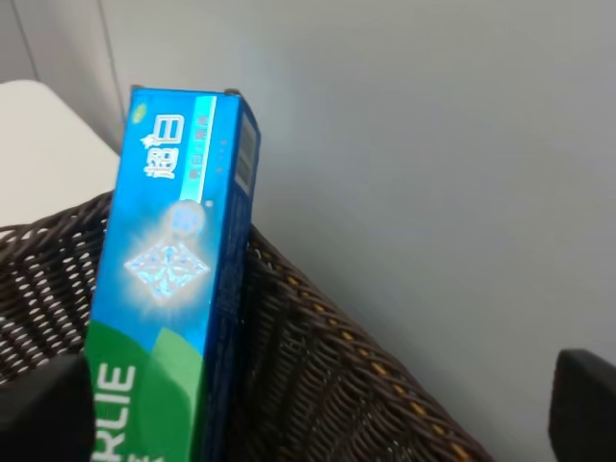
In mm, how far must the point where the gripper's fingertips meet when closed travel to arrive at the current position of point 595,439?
50

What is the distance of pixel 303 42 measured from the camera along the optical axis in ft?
0.961

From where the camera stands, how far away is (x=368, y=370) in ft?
0.849

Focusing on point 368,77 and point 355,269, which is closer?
point 368,77

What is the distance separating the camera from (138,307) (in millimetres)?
253

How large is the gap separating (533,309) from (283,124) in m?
0.169

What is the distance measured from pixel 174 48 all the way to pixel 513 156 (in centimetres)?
25.2

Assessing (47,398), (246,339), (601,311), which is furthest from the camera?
(246,339)

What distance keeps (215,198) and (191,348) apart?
6.6 cm

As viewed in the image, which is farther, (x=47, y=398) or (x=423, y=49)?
(x=423, y=49)

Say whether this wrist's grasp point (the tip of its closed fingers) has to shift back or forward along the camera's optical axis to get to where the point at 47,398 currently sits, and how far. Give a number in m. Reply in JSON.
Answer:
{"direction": "back", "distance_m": 0.024}

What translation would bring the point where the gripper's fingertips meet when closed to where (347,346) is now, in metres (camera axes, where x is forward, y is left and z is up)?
(0.144, -0.014, -0.020)

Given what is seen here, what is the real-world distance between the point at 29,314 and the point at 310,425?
15.7 cm

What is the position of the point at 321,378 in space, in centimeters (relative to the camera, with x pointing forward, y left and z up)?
(28.3, -0.7, -7.0)

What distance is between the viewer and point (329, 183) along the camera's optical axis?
0.328 meters

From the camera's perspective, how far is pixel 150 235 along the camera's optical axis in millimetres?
259

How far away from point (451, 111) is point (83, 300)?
0.218m

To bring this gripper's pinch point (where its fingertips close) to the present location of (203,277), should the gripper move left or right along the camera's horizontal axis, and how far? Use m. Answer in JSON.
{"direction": "left", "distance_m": 0.049}

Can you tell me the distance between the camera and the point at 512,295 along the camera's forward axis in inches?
10.17

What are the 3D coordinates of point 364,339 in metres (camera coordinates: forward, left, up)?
(0.267, -0.026, -0.048)

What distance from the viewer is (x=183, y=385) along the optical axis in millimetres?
243

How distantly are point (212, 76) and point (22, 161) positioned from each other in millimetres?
191

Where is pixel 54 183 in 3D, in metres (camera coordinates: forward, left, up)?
(0.449, 0.194, 0.039)

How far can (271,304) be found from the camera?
291mm

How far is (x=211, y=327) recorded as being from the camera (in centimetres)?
24.9

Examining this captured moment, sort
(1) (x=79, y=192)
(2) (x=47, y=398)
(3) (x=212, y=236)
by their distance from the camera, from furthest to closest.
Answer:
1. (1) (x=79, y=192)
2. (3) (x=212, y=236)
3. (2) (x=47, y=398)

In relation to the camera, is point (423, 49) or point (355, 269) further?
point (355, 269)
